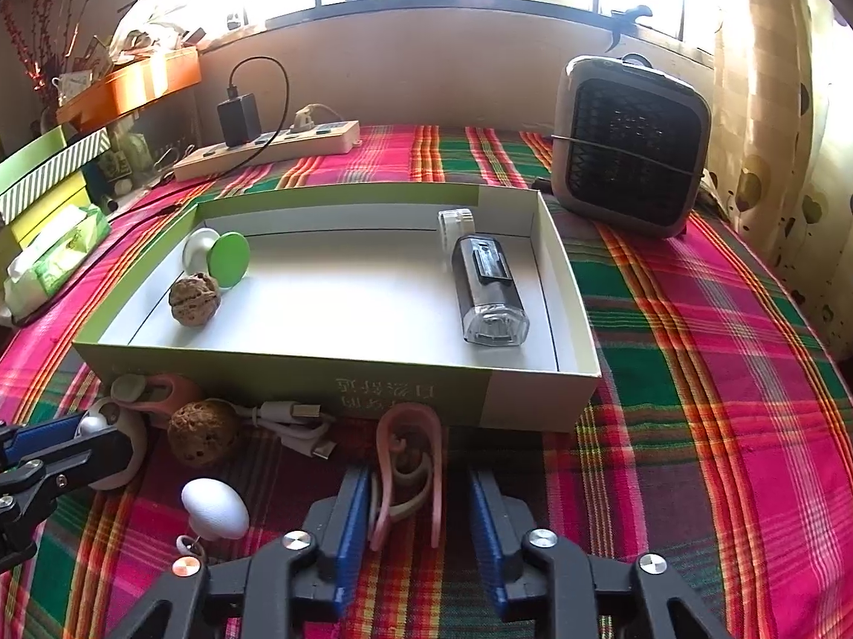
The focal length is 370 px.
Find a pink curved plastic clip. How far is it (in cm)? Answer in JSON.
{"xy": [402, 418], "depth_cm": 12.8}
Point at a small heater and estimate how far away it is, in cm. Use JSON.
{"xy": [630, 146], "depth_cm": 18.8}
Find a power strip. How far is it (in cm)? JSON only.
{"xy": [331, 138], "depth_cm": 34.9}
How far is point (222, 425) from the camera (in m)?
0.118
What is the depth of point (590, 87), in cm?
17.2
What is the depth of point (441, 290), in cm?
19.0
